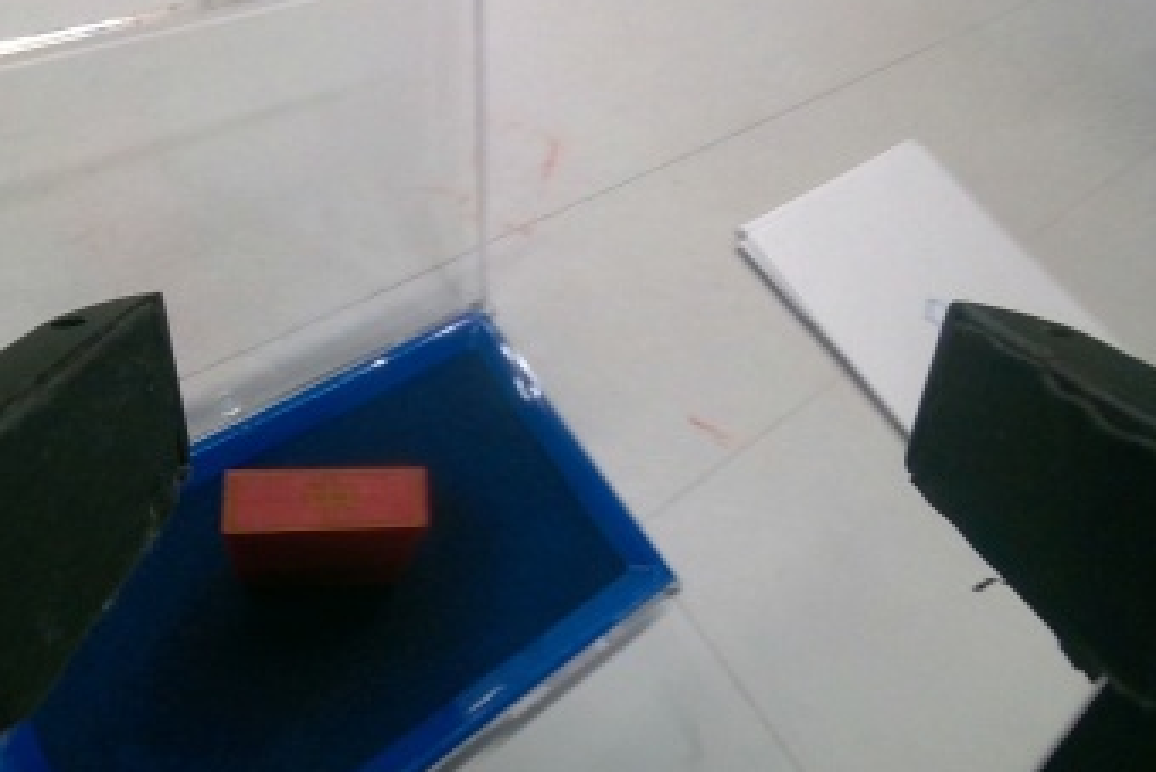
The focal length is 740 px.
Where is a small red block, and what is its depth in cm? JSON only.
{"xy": [328, 522], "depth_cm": 12.4}
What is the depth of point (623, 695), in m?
0.172
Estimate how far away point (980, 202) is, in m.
0.284
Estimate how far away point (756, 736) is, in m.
0.175
